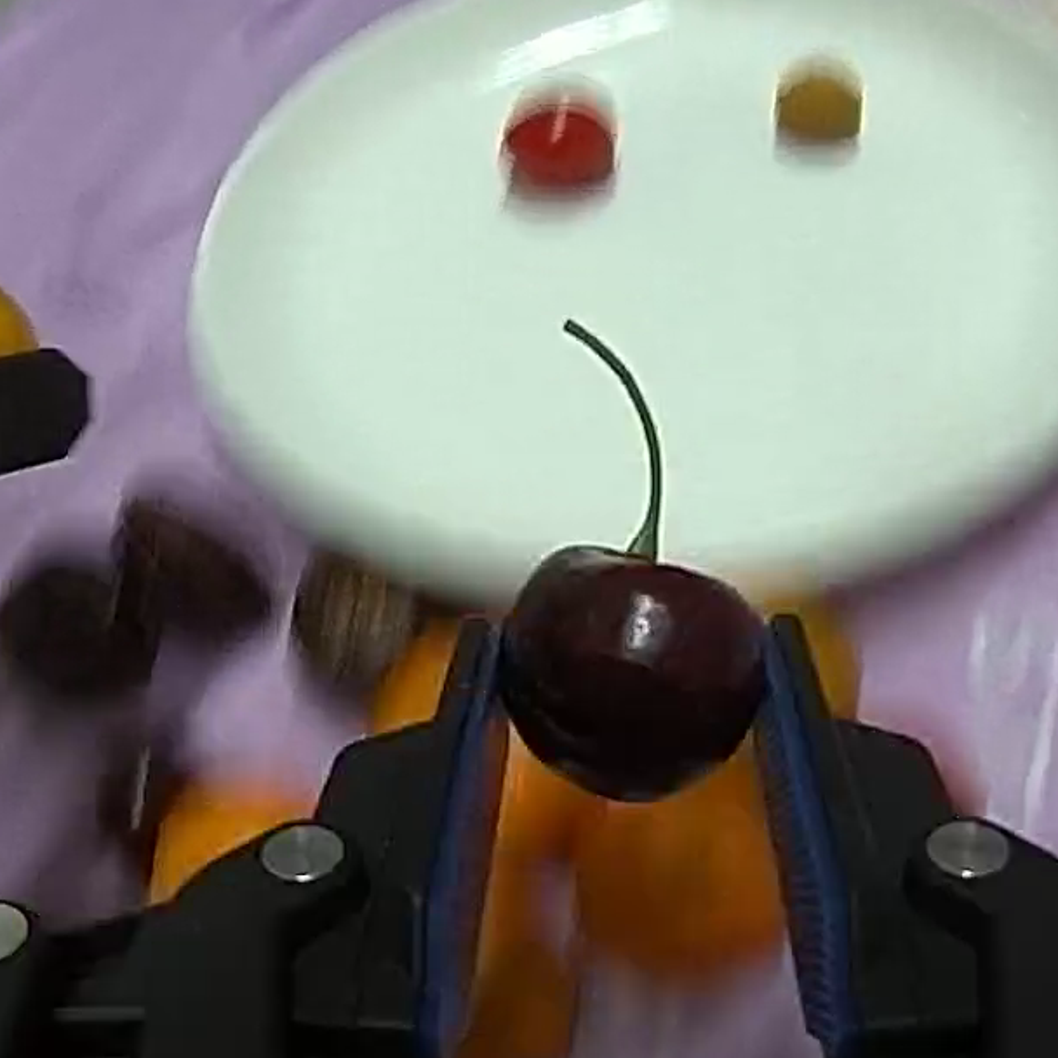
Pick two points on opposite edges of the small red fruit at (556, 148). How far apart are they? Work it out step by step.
Actual span: about 3.2 cm
Edge pixels: (502, 148), (615, 148)
Apparent span = 615 - 502 = 113 px
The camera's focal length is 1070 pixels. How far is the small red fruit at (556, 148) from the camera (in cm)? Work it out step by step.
Depth = focal length * actual span / apparent span = 1070 * 3.2 / 113 = 30.3 cm
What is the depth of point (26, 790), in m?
0.20
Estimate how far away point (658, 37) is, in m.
0.35
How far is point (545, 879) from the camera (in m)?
0.17
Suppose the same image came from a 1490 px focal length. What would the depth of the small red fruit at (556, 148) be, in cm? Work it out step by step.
Depth = focal length * actual span / apparent span = 1490 * 3.2 / 113 = 42.2 cm
